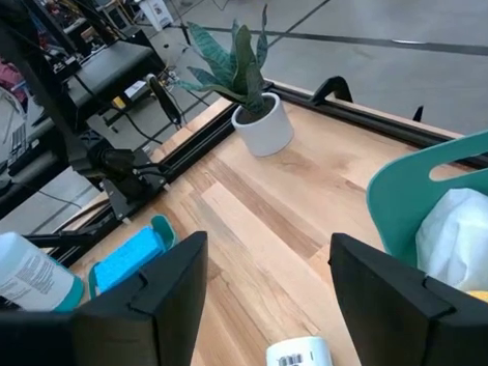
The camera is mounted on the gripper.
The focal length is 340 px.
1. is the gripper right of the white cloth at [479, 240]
Nope
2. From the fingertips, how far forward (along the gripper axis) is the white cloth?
~149 mm
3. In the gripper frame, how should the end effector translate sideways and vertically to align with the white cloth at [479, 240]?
Right by 188 mm / down by 81 mm
